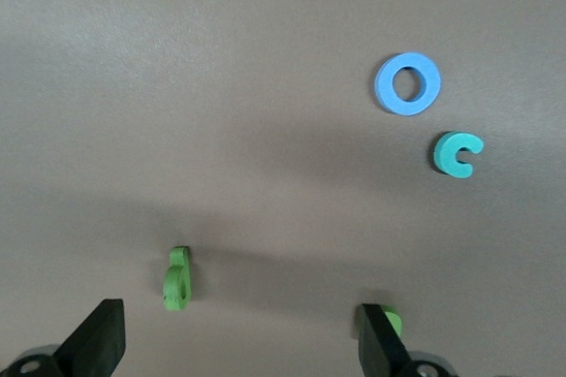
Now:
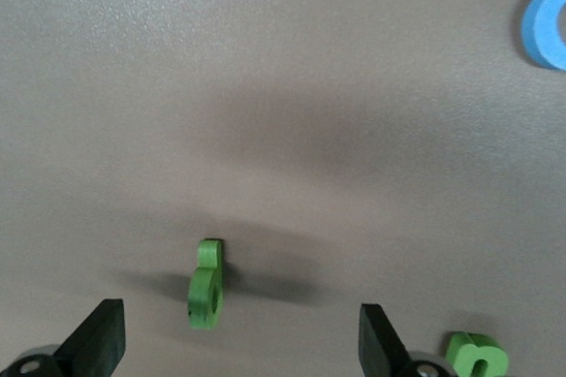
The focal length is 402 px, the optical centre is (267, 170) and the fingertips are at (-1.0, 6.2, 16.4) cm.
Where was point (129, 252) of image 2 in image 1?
[115, 247]
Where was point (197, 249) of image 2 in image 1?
[169, 253]
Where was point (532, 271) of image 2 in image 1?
[411, 254]
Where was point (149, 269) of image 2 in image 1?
[129, 258]
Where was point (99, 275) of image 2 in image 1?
[87, 263]
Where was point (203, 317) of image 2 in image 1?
[176, 301]
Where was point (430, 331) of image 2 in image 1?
[344, 304]
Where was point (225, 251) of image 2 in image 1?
[191, 253]
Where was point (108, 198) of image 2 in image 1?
[95, 205]
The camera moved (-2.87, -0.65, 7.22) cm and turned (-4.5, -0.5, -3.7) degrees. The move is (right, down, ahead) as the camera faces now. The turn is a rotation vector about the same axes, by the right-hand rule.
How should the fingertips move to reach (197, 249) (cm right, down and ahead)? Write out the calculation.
Match in image 1: (169, 253)
Lens distortion: small
With the camera's turn undone = (169, 253) rotated by (4.5, 0.5, 3.7) degrees = (170, 214)
Shift in y = 214 - 249 = -35 px
Pixels from centre = 214 - 170 = 44 px
Depth = (focal length * move down - pixels from centre * move ahead) / shift = (402 * (-0.65) - 44 * 7.22) / (-35) = (-261.3 - 317.68) / (-35) = -578.98 / (-35) = 16.5 cm
Right of the camera = (x - centre x) * depth / focal length = (197 - 267) * 16.5 / 402 = -2.9 cm
Down from the camera = (y - centre y) * depth / focal length = (249 - 170) * 16.5 / 402 = 3.2 cm
From the fingertips = (right, down, depth) - fingertips = (-2.9, 3.2, 16.5) - (-1.0, 6.2, 16.4) = (-1.9, -3.0, 0.1) cm
Between the fingers? no
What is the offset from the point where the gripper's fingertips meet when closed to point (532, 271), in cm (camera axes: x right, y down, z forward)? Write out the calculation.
Match in image 1: (411, 254)
Lens distortion: small
With the camera's turn undone = (411, 254) rotated by (4.5, 0.5, 3.7) degrees = (408, 231)
Shift in x = 408 - 532 = -124 px
Pixels from centre = 408 - 267 = 141 px
Depth = (focal length * move right - pixels from centre * move ahead) / shift = (402 * (-2.87) - 141 * 7.22) / (-124) = (-1153.74 - 1018.02) / (-124) = -2171.76 / (-124) = 17.5 cm
Right of the camera ≈ 11.7 cm
Down from the camera ≈ 4.4 cm
From the fingertips = (right, down, depth) - fingertips = (11.7, 4.4, 17.5) - (-1.0, 6.2, 16.4) = (12.7, -1.8, 1.1) cm
Between the fingers? no
